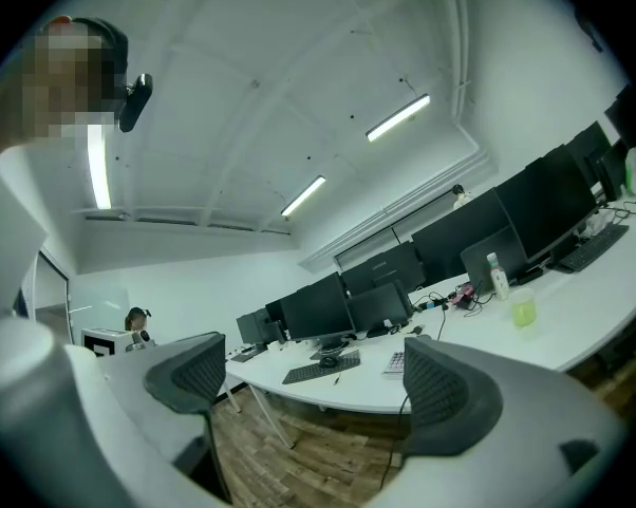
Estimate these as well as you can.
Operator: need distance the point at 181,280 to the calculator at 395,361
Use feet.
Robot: 10.0 feet.
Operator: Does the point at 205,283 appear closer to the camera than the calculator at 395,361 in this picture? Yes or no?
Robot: No.
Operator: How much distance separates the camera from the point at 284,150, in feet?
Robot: 8.0 feet.
